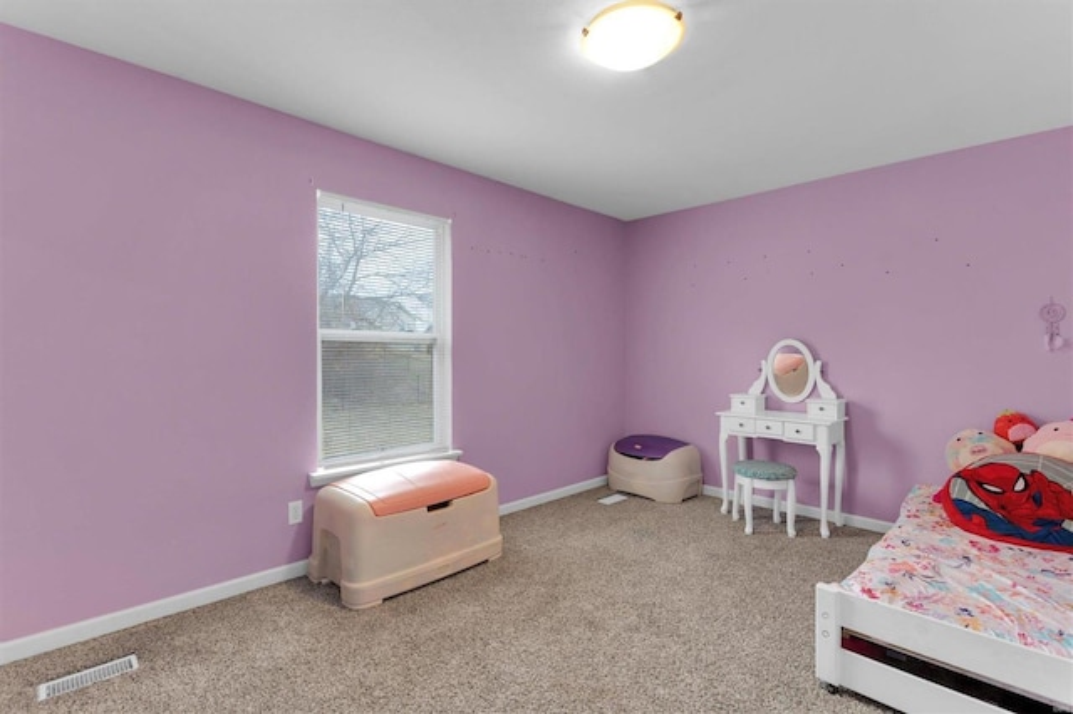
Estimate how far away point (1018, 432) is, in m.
2.877
